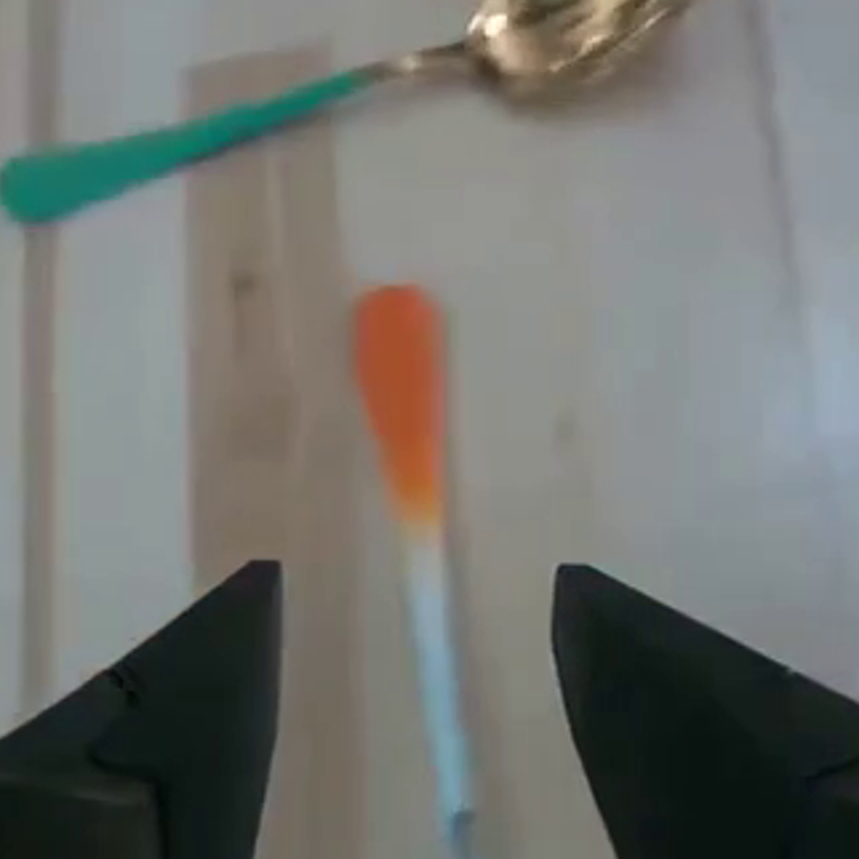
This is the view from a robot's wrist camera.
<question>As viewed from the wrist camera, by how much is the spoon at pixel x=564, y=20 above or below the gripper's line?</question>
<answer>0.08 m up.</answer>
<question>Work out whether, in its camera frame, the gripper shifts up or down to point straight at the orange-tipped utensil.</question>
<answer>Go up.</answer>
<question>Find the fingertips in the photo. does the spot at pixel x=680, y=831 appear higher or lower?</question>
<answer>In the photo, the spot at pixel x=680, y=831 appears lower than the fingertips.</answer>
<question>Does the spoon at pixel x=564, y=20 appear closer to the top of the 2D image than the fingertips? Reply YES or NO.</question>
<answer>YES.</answer>
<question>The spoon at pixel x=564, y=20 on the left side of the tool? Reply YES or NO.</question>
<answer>NO</answer>
